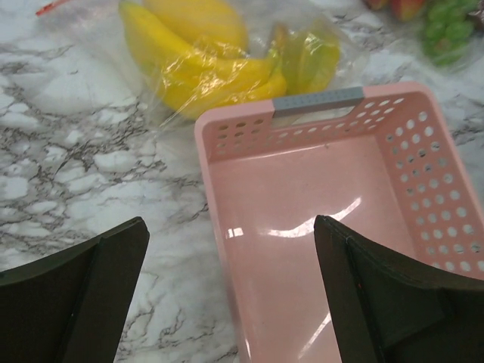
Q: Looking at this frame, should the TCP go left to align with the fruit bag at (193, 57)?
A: yes
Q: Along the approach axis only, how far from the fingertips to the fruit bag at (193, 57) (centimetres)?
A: 16.1
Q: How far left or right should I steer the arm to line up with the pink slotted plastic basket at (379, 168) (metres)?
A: right by 0.156
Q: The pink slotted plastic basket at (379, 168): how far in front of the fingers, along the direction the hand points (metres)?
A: 0.140
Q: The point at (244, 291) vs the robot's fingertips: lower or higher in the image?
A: lower
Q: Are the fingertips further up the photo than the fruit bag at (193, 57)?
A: no
